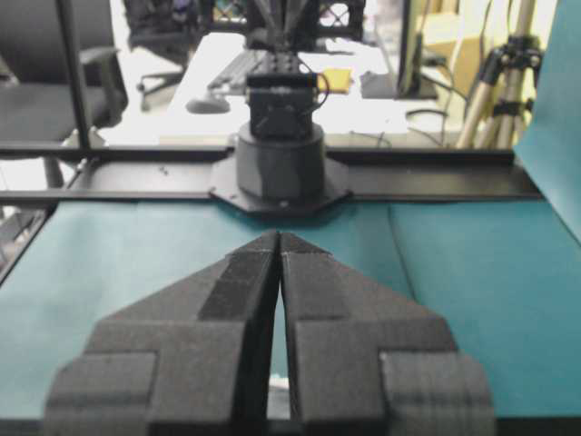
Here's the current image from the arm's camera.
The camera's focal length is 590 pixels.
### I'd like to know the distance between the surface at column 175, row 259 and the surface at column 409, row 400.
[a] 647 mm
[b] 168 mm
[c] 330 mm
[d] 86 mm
[a]

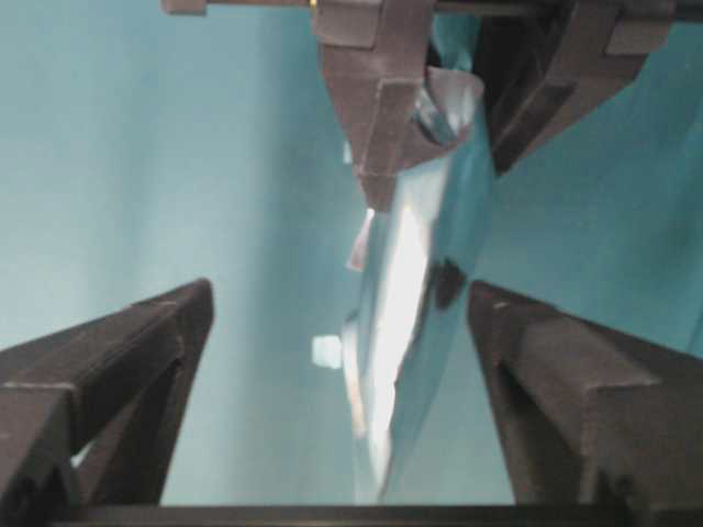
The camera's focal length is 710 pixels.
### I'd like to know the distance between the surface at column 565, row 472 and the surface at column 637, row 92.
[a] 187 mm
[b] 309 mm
[a]

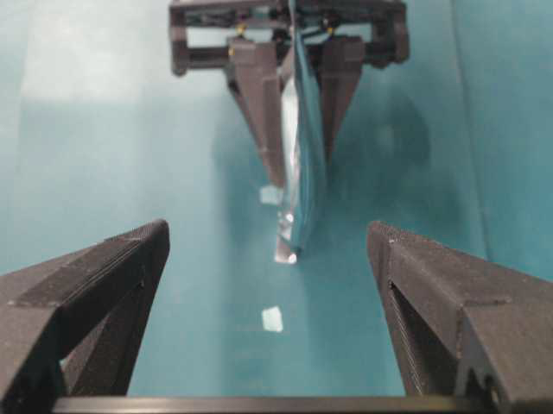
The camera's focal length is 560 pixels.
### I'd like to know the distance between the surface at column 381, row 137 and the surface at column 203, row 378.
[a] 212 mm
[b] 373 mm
[a]

